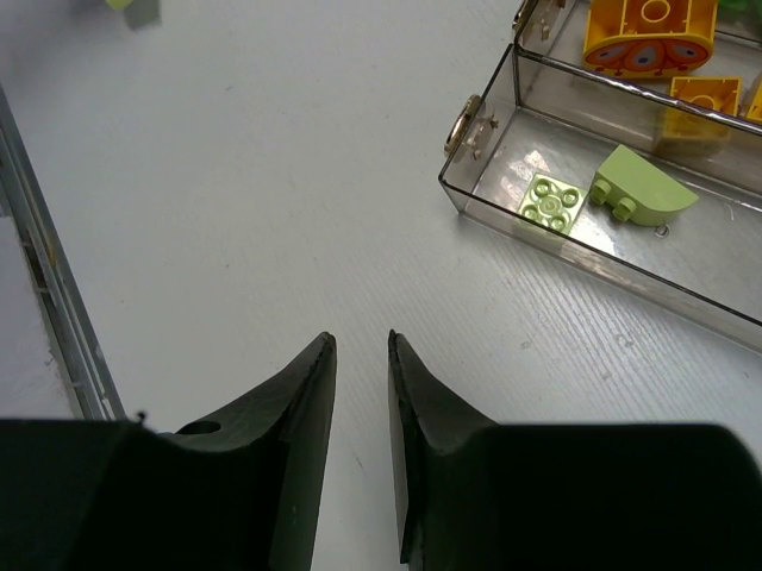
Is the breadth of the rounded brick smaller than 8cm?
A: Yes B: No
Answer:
A
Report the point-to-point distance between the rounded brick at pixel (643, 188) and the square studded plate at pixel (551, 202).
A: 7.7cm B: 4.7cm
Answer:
B
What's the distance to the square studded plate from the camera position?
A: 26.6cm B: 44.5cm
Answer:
A
